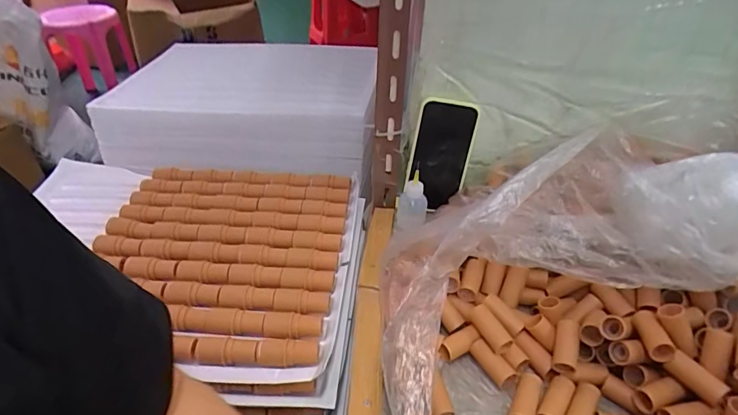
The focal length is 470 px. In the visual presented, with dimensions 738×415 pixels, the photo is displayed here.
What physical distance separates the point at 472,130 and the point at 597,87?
6.02 inches

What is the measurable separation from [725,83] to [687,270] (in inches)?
10.40

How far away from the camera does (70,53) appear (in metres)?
2.433

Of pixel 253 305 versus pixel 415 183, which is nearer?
pixel 253 305

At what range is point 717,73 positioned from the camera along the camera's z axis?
0.522m

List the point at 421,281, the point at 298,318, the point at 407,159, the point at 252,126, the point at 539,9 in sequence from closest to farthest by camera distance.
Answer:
the point at 421,281
the point at 298,318
the point at 539,9
the point at 407,159
the point at 252,126

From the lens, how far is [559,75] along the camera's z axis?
544mm

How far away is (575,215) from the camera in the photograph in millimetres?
445

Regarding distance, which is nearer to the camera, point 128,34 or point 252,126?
point 252,126

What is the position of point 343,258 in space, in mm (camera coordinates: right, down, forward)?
(-29, 59, 534)

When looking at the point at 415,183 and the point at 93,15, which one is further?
the point at 93,15

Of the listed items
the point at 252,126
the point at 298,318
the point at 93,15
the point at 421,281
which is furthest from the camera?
the point at 93,15

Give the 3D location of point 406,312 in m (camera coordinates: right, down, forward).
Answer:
(0.034, 0.093, 0.417)

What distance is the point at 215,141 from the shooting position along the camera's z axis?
75.1 centimetres

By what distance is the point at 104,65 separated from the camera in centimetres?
225.9

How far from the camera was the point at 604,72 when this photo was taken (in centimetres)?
53.6

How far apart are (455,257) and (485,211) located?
0.054m

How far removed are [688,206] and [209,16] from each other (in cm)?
197.5

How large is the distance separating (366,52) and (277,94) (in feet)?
0.718

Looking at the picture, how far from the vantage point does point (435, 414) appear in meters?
0.395

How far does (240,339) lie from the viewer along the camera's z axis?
17.67 inches

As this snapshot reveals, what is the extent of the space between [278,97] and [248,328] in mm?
418

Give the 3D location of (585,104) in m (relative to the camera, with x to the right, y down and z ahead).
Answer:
(0.263, -0.125, 0.570)
